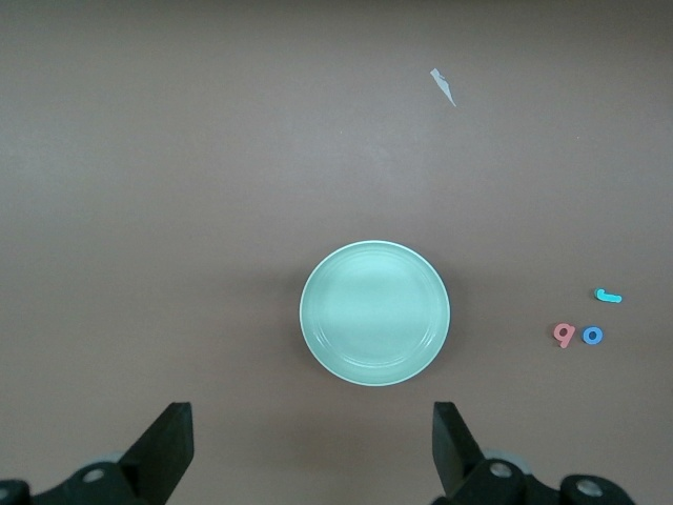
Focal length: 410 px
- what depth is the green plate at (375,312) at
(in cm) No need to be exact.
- It's about 56 centimeters away.
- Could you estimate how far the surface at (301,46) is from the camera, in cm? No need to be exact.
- It's 52 centimeters away.
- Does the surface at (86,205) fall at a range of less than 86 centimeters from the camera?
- yes
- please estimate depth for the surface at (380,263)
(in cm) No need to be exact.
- Maybe 55 centimeters.
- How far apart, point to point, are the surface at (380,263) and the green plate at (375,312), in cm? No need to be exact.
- About 7 centimeters, straight-line.
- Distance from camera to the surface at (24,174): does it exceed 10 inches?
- yes
